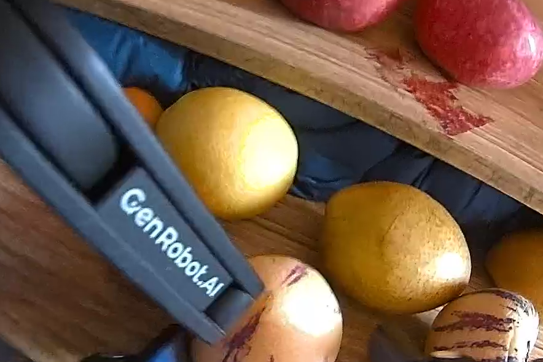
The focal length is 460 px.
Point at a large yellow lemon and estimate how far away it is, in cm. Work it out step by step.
Location: (232, 145)
Opposite edges: (194, 91), (274, 203)
Apparent span = √((274 − 194)² + (203 − 91)²) = 138 px
True span ≈ 5.7 cm
Distance from the camera = focal length × true span / apparent span = 460 × 5.7 / 138 = 19.0 cm
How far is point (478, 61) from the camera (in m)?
0.189
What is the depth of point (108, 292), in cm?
16.7
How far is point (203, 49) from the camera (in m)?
0.187
